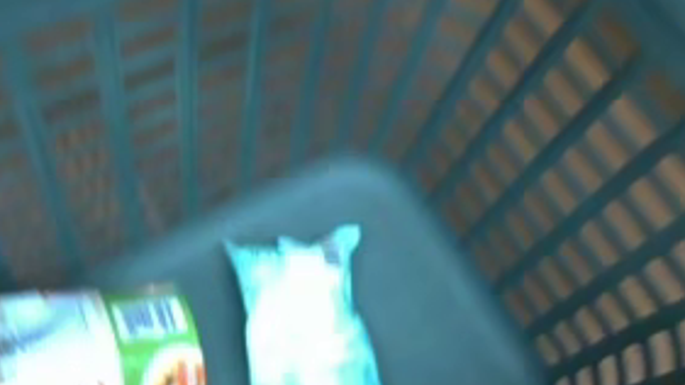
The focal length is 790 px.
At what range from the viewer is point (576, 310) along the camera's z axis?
17.44 inches

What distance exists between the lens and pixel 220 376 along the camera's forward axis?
0.45m

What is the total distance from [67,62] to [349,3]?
0.454 feet

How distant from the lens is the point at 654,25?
12.59 inches

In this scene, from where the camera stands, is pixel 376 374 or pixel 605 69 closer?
pixel 605 69

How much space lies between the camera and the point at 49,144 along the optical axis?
328 millimetres

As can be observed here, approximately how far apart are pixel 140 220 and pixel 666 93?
0.27 metres

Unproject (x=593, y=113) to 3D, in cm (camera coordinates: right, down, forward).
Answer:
(11.8, -3.7, 36.8)

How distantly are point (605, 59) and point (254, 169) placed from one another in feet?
0.70

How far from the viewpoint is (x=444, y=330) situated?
496mm

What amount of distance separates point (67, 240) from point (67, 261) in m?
0.03

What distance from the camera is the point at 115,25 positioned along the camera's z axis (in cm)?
29.6

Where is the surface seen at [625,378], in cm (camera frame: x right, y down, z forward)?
(15.1, 9.9, 41.1)

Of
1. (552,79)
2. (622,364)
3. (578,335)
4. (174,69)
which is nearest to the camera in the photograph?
(174,69)

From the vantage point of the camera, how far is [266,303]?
45.4 cm

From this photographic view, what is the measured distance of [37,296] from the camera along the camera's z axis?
392mm

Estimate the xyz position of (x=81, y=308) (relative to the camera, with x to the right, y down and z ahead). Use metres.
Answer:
(-0.125, 0.056, 0.383)

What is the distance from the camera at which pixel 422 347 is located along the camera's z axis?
1.603 feet

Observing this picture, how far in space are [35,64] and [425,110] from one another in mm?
245

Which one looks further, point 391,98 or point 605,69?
point 391,98

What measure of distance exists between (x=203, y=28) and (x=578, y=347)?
27.8 centimetres

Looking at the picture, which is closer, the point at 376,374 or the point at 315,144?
the point at 376,374

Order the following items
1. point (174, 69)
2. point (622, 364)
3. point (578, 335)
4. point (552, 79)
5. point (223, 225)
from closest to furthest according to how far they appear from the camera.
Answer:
point (174, 69)
point (552, 79)
point (622, 364)
point (578, 335)
point (223, 225)
